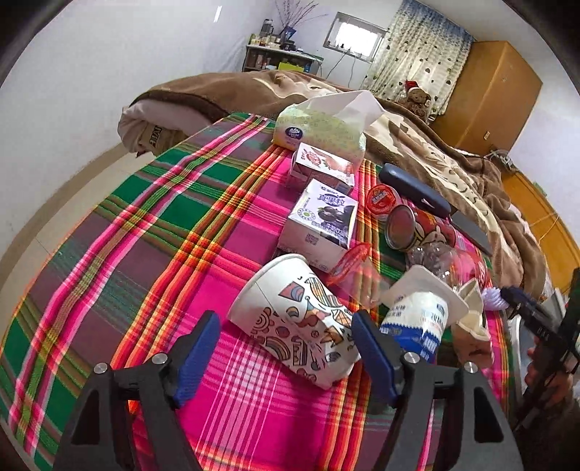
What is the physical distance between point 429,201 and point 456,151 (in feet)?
4.433

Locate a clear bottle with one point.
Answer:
(435, 257)

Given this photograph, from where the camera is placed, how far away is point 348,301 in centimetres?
17.3

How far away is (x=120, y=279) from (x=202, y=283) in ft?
0.211

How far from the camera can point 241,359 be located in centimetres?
12.5

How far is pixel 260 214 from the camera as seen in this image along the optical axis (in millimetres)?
204

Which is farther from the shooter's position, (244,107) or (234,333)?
(244,107)

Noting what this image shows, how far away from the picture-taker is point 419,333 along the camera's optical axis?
0.113 m

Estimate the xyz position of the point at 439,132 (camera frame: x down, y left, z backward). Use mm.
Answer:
(-1271, -1576, -1654)

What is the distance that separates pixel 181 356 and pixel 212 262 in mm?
95

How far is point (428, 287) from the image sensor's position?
13.6cm

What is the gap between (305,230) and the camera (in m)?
0.163

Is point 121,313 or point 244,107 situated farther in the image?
point 244,107

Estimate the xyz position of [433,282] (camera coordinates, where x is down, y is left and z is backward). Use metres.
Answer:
(0.020, -0.104, -0.133)

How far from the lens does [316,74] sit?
6.007 feet

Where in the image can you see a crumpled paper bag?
(471, 326)

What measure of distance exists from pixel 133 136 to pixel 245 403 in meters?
0.709

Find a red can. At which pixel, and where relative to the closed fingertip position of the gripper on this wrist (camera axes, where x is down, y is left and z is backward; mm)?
[413, 225], offset (-64, -125, -65)

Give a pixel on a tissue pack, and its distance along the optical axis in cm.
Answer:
(323, 127), 27.5 cm

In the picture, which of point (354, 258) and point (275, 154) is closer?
point (354, 258)

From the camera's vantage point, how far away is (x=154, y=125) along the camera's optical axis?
44.8cm

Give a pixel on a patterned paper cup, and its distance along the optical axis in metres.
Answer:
(294, 322), 0.120 metres
